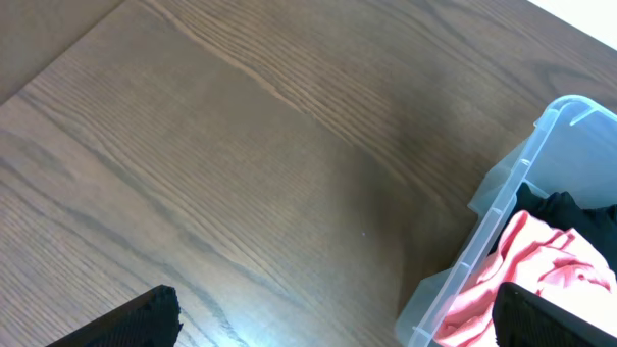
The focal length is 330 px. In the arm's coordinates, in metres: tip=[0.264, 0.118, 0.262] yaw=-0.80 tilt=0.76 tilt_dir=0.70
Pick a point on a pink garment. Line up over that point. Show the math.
Pink garment: pixel (531, 254)
Where the gripper would land: (308, 291)
Gap right in the picture ≈ 0.169 m
Gap up in the picture ≈ 0.030 m
Picture right, in the arm's axes = (cos(yaw), sin(yaw)) = (cos(-0.80), sin(-0.80)) = (0.697, -0.717)
Picture up, in the arm's axes = (-sin(yaw), cos(yaw)) = (0.717, 0.697)
Move = gap right × picture right + gap up × picture up = 0.169 × (0.697, -0.717) + 0.030 × (0.717, 0.697) = (0.139, -0.100) m
Target = tip + move = (0.264, 0.118) + (0.139, -0.100) = (0.403, 0.018) m
Length of the move = √(0.139² + (-0.100)²) = 0.171 m
Lined up already (within 0.02 m)? 0.171 ≥ 0.02, so no
